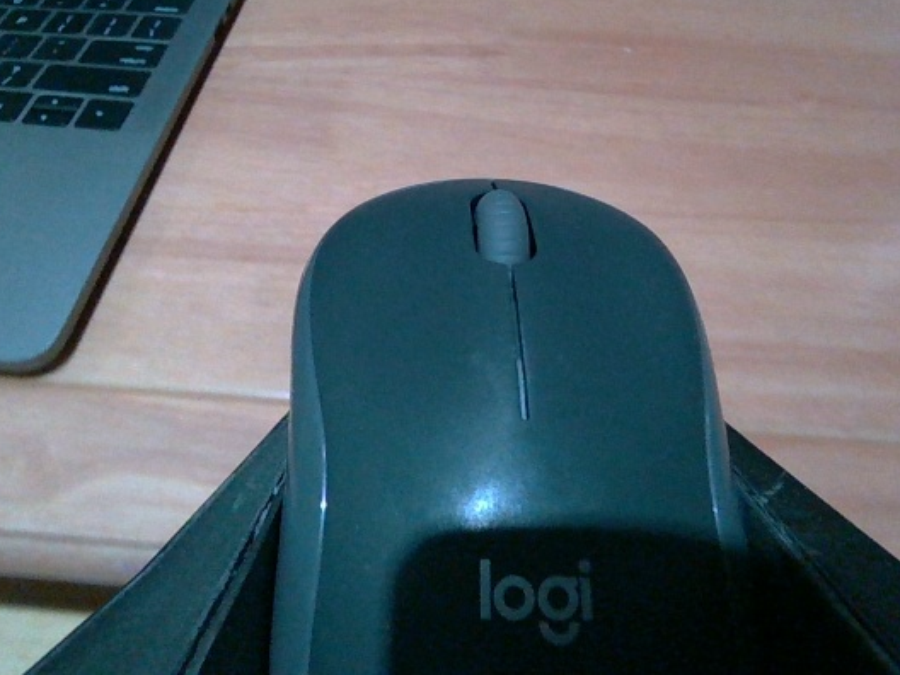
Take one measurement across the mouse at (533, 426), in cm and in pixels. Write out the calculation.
True size ≈ 5.1 cm
Edge pixels: (288, 426), (723, 426)
Apparent size = 723 − 288 = 435 px
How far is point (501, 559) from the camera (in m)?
0.066
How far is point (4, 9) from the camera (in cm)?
28.3
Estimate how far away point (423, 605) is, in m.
0.065
